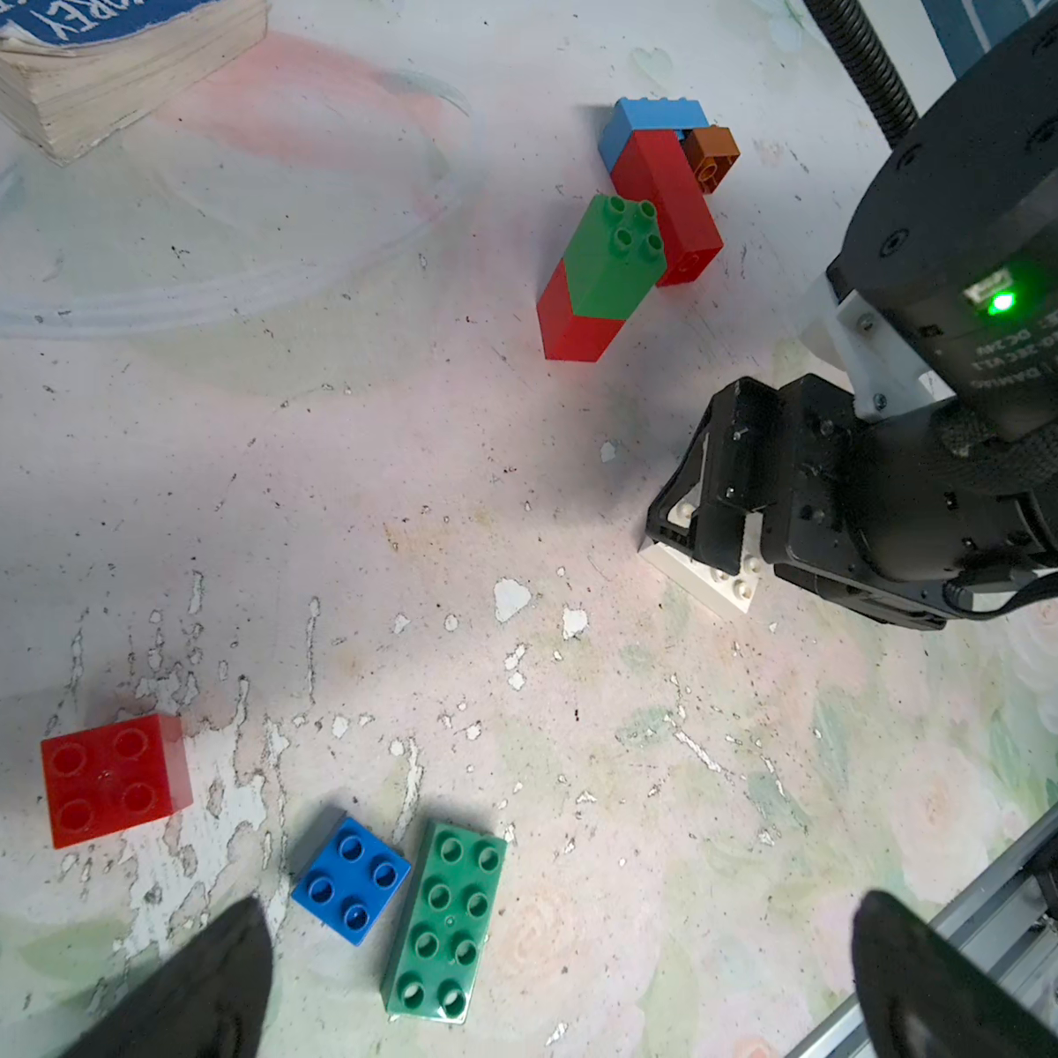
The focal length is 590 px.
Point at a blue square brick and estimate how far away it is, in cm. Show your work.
Location: (353, 875)
Edge pixels: (317, 856), (385, 905)
Apparent size = sqrt((385 - 317)^2 + (905 - 856)^2) = 84 px
Real size: about 3.1 cm
Depth = focal length * real size / apparent size = 590 * 3.1 / 84 = 21.8 cm
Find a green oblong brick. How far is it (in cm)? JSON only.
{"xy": [612, 258], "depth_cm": 26.8}
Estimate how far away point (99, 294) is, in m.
0.252
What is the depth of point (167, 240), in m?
0.267
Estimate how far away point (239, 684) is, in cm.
24.0
